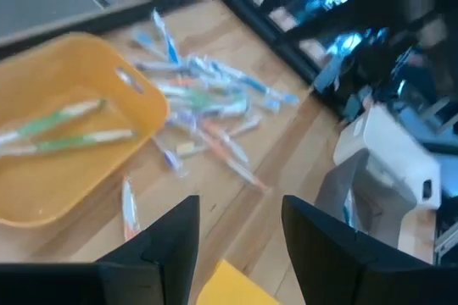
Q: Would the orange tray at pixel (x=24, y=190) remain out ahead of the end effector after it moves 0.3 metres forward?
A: no
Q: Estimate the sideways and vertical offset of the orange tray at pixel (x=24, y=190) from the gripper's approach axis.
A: 21.8 centimetres to the left and 7.8 centimetres down
